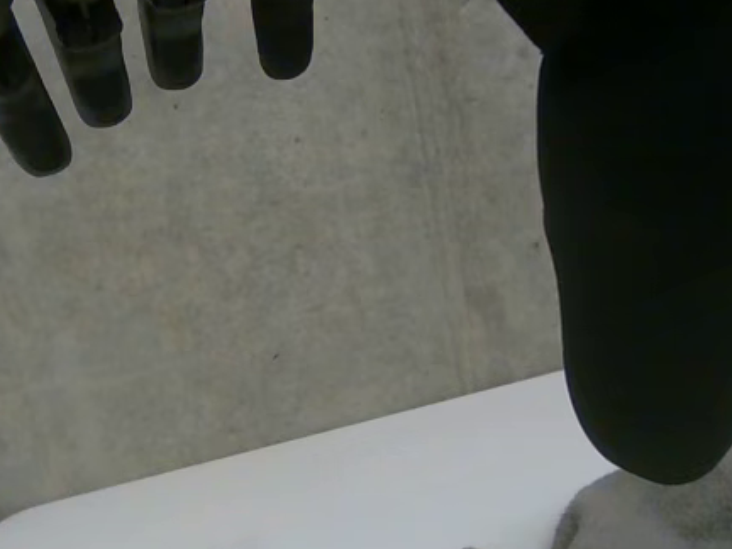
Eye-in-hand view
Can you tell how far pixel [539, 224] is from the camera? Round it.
~75 cm
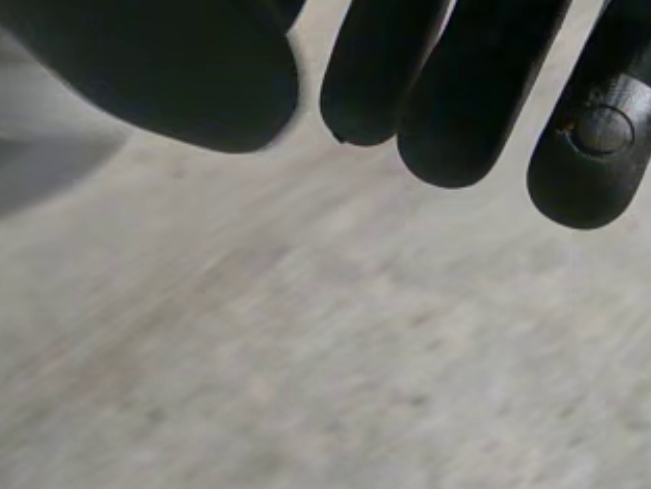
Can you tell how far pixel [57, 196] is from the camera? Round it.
~63 cm
